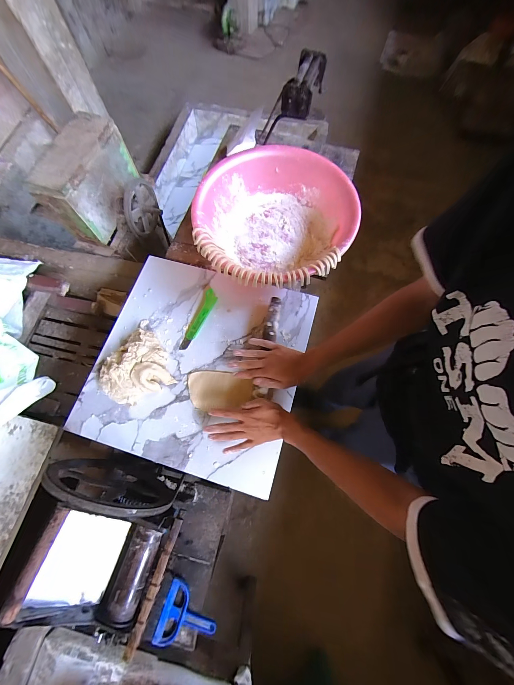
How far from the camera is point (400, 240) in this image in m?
1.621

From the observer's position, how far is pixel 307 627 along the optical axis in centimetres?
124.6

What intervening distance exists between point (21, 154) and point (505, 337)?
201.8 centimetres

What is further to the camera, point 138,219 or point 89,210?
point 138,219

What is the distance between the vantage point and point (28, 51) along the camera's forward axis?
3.627ft

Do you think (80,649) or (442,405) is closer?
(442,405)

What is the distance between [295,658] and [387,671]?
1.505 ft

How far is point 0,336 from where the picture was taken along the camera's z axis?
781mm

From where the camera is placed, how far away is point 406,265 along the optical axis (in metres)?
1.631

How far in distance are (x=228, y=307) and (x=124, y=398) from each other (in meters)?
0.332

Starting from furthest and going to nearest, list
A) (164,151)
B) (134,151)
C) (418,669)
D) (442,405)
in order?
(134,151)
(164,151)
(418,669)
(442,405)

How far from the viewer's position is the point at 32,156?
1.317 m

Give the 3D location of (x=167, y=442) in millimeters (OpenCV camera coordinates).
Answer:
(-201, 225, 569)

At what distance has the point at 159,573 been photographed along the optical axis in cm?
49.4

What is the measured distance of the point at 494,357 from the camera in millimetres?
237

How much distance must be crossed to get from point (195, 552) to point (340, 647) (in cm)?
118.9

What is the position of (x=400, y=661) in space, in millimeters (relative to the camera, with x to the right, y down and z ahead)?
(698, 1551, 1226)

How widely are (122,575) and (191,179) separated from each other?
90.17 inches

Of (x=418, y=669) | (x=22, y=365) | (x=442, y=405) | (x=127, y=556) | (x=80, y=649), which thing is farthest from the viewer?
(x=418, y=669)

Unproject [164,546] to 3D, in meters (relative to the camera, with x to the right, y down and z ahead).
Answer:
(-0.187, 0.411, 0.508)

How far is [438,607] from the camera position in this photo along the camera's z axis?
0.260m

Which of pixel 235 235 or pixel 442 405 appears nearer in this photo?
pixel 442 405

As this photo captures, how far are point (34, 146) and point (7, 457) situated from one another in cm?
155.5
